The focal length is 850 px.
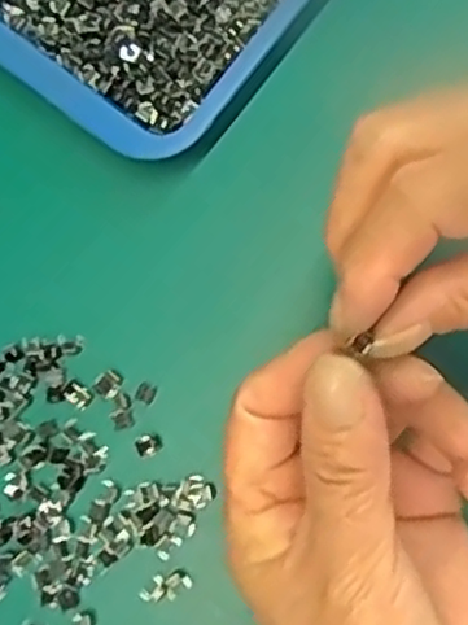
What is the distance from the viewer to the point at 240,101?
0.32 metres

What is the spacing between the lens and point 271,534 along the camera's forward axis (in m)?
0.23

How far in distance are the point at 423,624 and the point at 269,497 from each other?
5.2 cm

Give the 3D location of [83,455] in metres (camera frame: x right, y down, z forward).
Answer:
(-0.054, 0.052, 0.325)

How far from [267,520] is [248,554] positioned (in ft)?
0.03

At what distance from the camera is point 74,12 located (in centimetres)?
32.7

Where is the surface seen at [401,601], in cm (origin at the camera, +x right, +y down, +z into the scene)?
(4.2, 7.2, 21.4)

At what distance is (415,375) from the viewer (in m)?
0.22

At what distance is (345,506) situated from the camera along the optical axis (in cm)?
21.2

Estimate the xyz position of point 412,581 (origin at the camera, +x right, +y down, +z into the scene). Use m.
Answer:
(0.046, 0.068, 0.217)

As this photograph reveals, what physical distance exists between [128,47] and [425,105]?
0.16 metres

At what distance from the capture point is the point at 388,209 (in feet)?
0.65

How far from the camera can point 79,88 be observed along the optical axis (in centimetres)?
32.2

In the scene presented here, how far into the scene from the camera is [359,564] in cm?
21.3

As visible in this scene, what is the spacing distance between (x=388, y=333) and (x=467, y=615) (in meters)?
0.09

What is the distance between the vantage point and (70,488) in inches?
12.76
